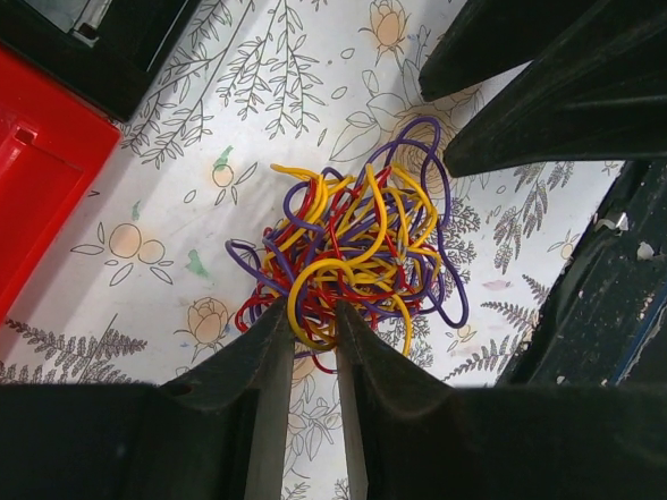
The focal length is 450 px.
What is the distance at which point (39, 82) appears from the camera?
9.9 cm

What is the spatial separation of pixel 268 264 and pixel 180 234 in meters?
0.04

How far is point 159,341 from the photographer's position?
171 millimetres

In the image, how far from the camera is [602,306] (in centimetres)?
26.4

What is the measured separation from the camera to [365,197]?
164mm

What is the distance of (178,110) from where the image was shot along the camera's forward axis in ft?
0.52

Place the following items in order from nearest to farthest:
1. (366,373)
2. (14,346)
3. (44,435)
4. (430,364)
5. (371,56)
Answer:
1. (44,435)
2. (366,373)
3. (14,346)
4. (371,56)
5. (430,364)

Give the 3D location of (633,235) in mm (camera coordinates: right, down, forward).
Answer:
(175, -9, 262)

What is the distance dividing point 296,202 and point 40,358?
4.37 inches

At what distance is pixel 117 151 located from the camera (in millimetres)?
153

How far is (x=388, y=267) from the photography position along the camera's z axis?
0.497ft

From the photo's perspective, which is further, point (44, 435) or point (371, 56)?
point (371, 56)

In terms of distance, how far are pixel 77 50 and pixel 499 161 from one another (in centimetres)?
11.9

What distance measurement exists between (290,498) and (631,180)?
0.817 feet

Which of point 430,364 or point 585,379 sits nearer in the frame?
point 430,364

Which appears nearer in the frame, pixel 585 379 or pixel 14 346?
pixel 14 346

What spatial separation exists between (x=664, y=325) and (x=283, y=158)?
0.872ft

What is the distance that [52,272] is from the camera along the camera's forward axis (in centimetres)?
15.3

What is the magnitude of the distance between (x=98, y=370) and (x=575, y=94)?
0.18m

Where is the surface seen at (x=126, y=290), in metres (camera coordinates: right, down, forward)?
(-0.077, 0.015, 0.163)

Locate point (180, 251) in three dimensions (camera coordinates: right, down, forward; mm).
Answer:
(-58, 0, 168)

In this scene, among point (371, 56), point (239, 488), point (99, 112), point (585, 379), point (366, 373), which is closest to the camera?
point (239, 488)

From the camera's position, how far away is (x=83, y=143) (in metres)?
0.12
